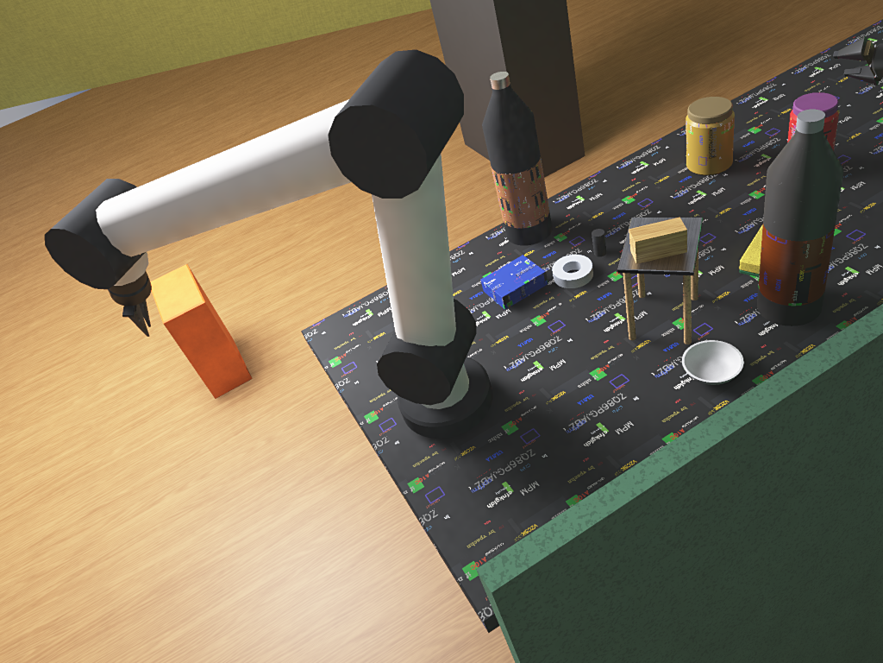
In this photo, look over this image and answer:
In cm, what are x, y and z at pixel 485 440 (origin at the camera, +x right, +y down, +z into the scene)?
(6.2, 15.6, 101.7)

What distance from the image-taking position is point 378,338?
1.233m

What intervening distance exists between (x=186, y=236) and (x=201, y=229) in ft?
0.114

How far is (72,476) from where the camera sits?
2066 millimetres

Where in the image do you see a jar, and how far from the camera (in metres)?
[710, 135], 1.280 metres

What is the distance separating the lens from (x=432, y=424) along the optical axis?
1.018 meters

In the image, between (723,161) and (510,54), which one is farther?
(510,54)

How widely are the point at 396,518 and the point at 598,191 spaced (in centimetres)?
88.3

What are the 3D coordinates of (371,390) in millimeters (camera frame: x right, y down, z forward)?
(-113, 95, 1146)

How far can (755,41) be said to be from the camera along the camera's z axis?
296.2 centimetres

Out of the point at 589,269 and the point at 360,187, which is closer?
the point at 360,187

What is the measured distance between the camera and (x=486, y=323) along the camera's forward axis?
1.195 m

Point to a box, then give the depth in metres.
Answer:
[514, 281], 1.210 metres

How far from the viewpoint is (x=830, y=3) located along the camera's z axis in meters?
3.039

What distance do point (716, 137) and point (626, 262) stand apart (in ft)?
1.465

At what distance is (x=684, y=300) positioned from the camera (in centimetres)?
100.1

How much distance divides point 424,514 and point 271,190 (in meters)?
0.462

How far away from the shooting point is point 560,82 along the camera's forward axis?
7.912 ft
